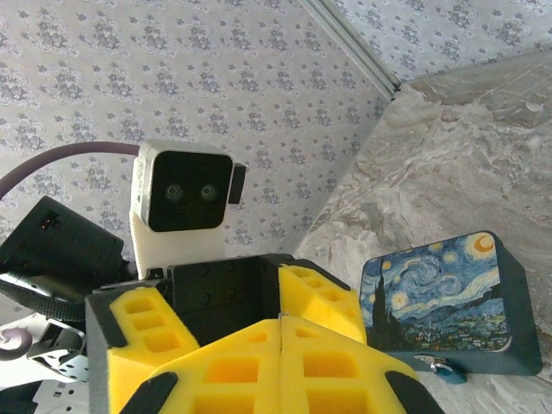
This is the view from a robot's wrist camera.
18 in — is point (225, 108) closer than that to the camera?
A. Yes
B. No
B. No
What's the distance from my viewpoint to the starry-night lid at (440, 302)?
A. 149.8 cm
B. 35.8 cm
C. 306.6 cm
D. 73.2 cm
B. 35.8 cm
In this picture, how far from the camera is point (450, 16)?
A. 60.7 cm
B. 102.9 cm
A. 60.7 cm
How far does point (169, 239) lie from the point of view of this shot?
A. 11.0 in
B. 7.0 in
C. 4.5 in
B. 7.0 in
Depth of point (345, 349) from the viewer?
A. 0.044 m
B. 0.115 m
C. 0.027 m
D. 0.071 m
D. 0.071 m
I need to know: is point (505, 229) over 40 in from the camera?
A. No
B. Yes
A. No
